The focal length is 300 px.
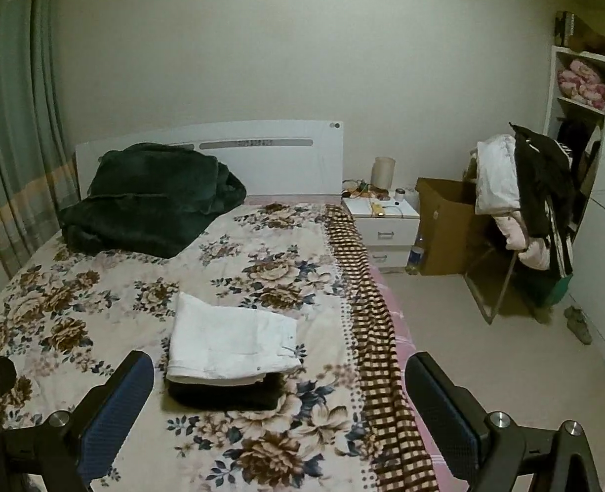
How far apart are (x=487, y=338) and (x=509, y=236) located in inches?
23.39

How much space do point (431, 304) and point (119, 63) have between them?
94.97 inches

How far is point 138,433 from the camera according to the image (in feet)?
1.75

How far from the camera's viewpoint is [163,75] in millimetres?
1427

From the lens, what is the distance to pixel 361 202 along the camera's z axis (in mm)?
1807

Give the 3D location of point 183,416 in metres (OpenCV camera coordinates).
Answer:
(-0.280, 0.410, 0.596)

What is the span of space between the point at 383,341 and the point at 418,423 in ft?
0.90

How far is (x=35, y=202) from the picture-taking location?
1229 millimetres

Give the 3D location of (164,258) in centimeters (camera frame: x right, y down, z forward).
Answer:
(-57.3, 4.8, 116.1)

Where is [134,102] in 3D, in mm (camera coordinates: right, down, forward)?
(-1001, -901, 1474)

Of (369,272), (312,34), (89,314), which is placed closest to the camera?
(89,314)

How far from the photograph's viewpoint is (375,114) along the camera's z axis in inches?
67.09

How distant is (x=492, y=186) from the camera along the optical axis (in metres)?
1.39

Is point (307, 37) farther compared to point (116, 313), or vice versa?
point (307, 37)

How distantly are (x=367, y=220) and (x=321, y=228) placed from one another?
1.251 ft

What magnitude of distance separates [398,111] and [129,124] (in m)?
1.68

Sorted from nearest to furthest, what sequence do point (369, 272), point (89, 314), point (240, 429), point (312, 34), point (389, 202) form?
1. point (240, 429)
2. point (89, 314)
3. point (369, 272)
4. point (312, 34)
5. point (389, 202)

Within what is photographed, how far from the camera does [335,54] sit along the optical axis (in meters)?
1.49

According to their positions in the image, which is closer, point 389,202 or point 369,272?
point 369,272

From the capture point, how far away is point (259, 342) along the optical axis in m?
0.66

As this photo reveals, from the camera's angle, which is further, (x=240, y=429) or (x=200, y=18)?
(x=200, y=18)

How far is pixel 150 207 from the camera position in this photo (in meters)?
1.24

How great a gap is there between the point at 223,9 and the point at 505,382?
251.5 cm
